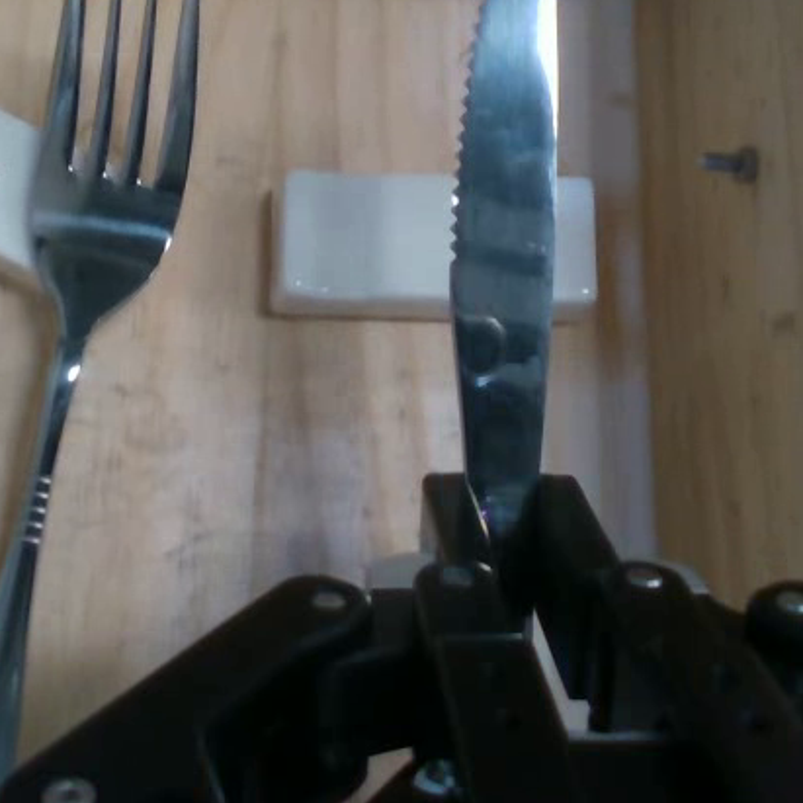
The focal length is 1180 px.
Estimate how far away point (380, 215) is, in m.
0.273
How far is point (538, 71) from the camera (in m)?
0.165
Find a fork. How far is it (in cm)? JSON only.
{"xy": [96, 272], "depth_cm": 26.2}
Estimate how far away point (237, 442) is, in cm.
27.6
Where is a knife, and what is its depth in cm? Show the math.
Position in the image: (507, 253)
Endpoints: (454, 231), (553, 235)
Size in pixels = √((553 - 454)² + (235 - 231)²) = 99 px
True size ≈ 1.4 cm
Depth = focal length · true size / size in pixels = 1180 · 1.4 / 99 = 16.7 cm
